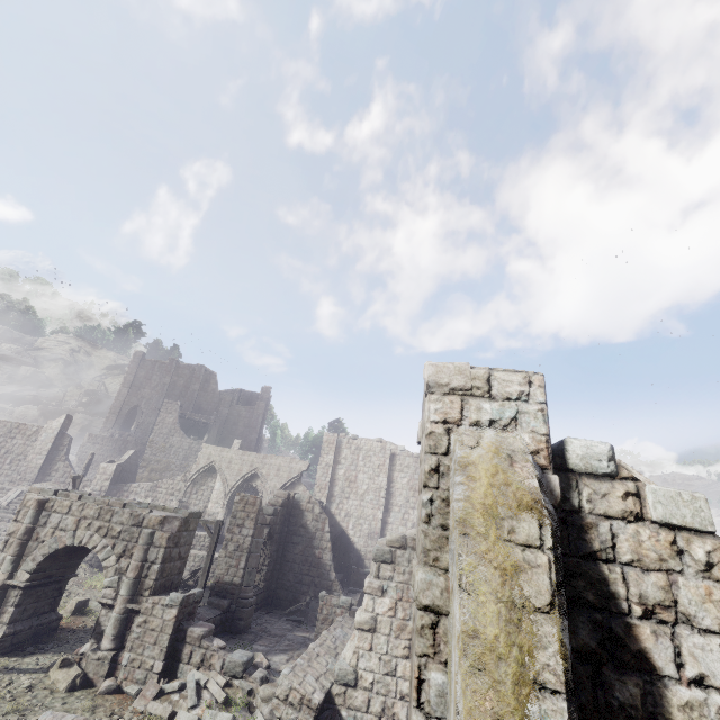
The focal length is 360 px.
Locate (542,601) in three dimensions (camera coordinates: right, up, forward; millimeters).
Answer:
(1322, -1745, 2604)

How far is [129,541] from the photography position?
12914 mm

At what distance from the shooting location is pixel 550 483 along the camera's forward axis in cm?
361

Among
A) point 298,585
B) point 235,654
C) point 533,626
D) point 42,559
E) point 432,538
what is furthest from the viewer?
point 298,585

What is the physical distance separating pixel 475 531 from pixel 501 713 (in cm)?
102

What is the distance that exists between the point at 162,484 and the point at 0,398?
72.8 m

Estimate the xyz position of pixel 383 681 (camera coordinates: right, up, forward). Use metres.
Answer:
(0.67, -9.35, 10.48)

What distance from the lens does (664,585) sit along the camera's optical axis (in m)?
3.39

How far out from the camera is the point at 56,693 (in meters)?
10.4

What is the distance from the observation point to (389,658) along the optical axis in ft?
35.0

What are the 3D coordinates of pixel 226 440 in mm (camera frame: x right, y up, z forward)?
(-19580, -11814, 52875)

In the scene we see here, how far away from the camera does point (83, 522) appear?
43.4ft

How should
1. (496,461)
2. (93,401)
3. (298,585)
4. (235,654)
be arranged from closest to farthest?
(496,461) < (235,654) < (298,585) < (93,401)

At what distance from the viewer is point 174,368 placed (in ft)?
180

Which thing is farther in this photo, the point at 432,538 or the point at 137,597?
the point at 137,597

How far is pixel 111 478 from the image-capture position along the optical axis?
31.0 metres

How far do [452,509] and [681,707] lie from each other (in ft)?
7.73

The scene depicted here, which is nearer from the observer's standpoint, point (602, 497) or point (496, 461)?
point (496, 461)

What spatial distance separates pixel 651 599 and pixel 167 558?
1447cm

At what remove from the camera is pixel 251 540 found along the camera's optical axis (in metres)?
16.7

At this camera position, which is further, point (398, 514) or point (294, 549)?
point (398, 514)

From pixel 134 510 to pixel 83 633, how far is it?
6.05m

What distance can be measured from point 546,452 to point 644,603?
153 cm
